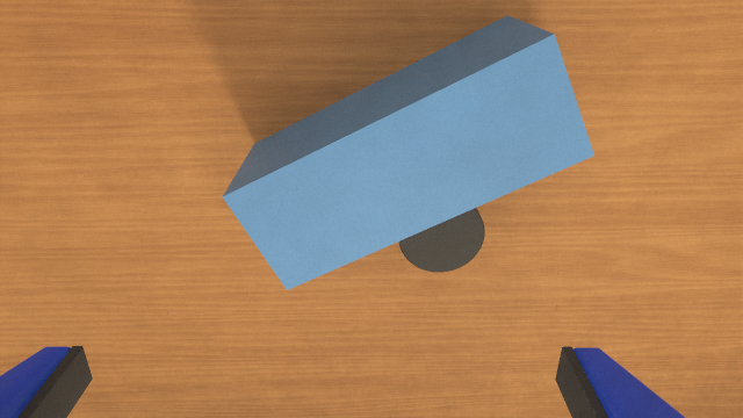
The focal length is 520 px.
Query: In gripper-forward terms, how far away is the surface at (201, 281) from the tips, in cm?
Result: 17.3 centimeters.
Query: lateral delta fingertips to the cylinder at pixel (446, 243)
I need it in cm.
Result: 4.9 centimeters right.
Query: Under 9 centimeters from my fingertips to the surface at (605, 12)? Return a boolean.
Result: False
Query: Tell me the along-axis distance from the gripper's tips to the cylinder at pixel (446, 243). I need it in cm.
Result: 14.8 centimeters.
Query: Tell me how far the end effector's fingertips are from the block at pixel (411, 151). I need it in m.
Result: 0.110 meters.
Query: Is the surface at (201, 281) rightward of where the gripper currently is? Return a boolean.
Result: False
